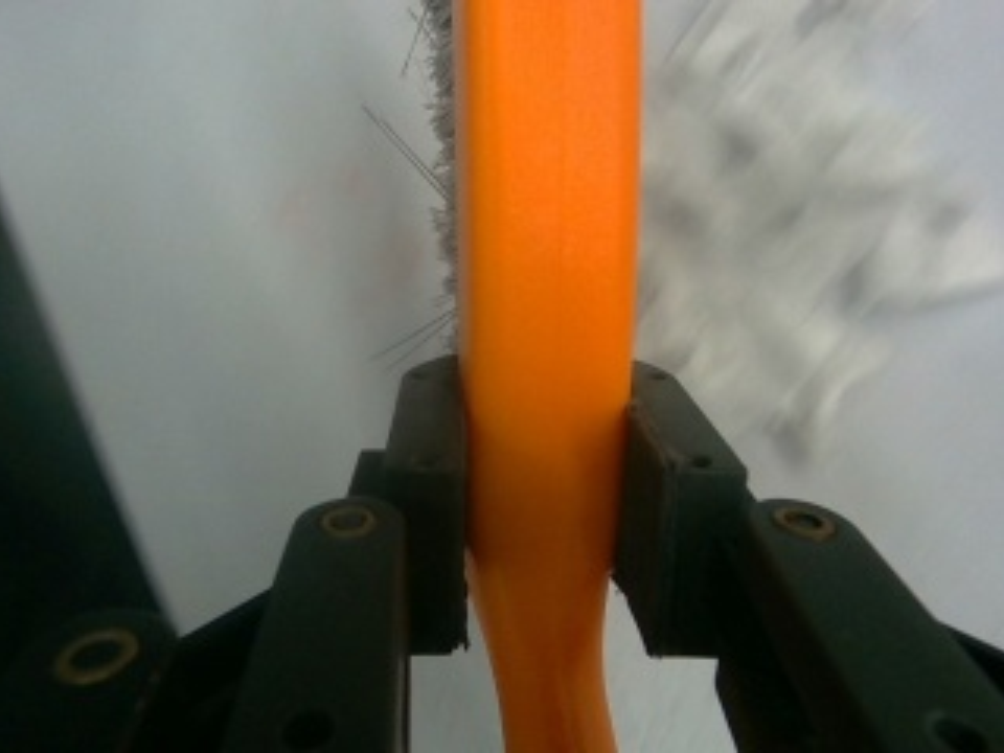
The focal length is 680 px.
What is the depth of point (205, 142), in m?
0.22
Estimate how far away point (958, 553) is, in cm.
19.4
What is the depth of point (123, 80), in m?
0.23
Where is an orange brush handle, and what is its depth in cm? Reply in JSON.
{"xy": [544, 51], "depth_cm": 8.0}
